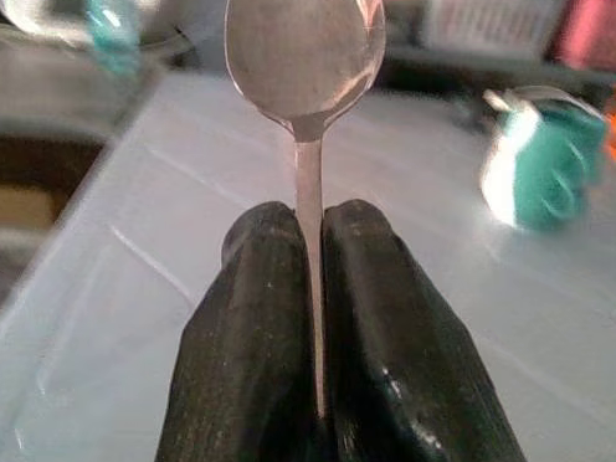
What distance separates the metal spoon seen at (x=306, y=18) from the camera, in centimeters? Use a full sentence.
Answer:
Looking through the camera, the metal spoon seen at (x=306, y=18) is about 11.9 cm away.
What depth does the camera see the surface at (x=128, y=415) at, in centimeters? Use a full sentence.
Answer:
The distance between the lens and the surface at (x=128, y=415) is 20.3 cm.
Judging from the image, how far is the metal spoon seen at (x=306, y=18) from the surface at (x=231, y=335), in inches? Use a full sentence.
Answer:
The metal spoon seen at (x=306, y=18) and the surface at (x=231, y=335) sit about 3.4 in from each other.
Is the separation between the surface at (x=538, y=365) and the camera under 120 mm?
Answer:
no
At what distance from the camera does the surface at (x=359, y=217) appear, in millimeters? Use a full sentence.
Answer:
The surface at (x=359, y=217) has a depth from the camera of 91 mm.
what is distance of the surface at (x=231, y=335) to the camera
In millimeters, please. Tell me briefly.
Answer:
The surface at (x=231, y=335) sits 62 mm from the camera.
